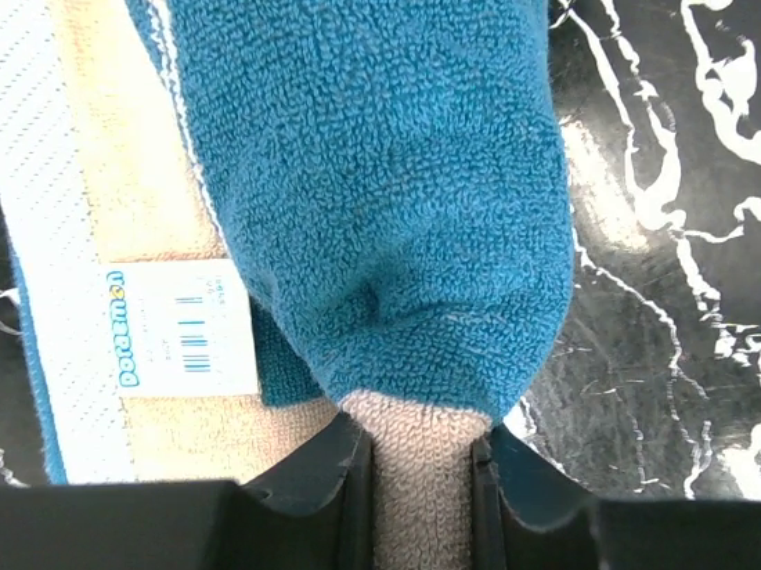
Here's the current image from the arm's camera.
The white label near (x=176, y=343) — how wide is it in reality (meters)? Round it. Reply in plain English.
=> The physical width of the white label near (x=176, y=343) comes out to 0.04 m.
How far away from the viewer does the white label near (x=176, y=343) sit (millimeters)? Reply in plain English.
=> The depth of the white label near (x=176, y=343) is 136 mm.
